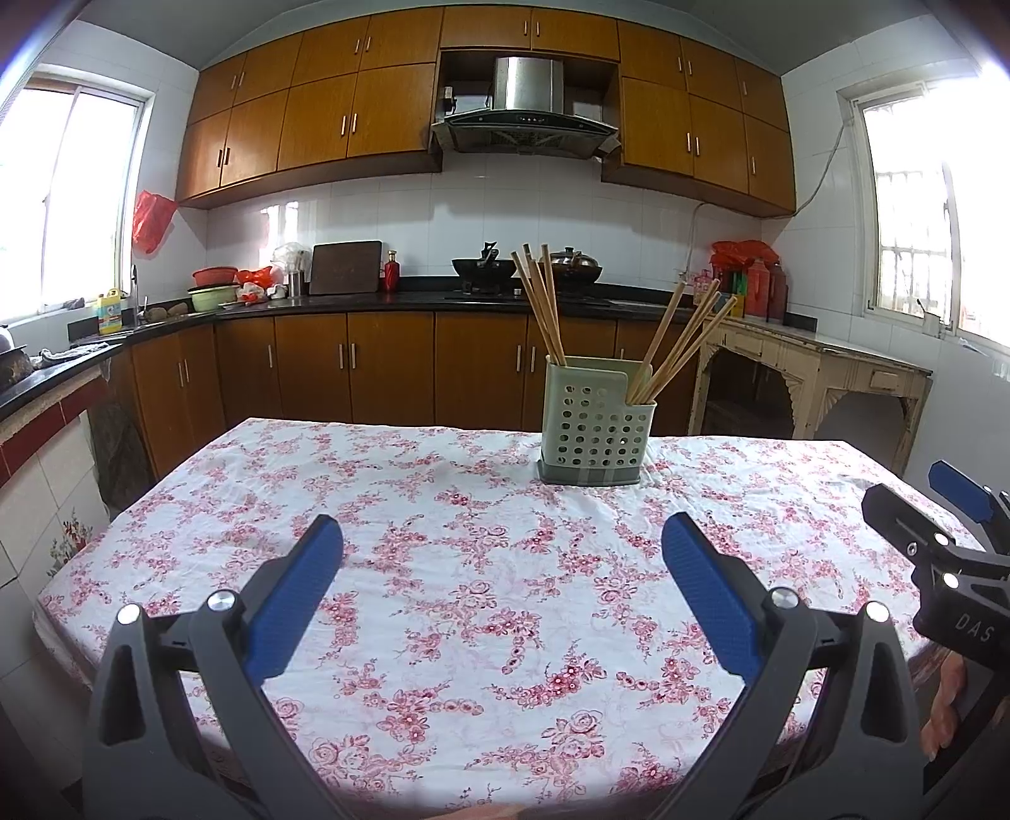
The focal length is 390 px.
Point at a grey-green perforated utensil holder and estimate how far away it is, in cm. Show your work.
Location: (594, 442)
Edge pixels: (591, 485), (603, 358)
Size in pixels = sqrt((603 - 591)^2 + (485 - 358)^2) = 128 px
Actual size: about 15.4 cm
Depth = focal length * actual size / size in pixels = 390 * 15.4 / 128 = 46.9 cm
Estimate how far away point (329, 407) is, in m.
1.632
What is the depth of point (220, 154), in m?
1.345
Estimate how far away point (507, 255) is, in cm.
196.7
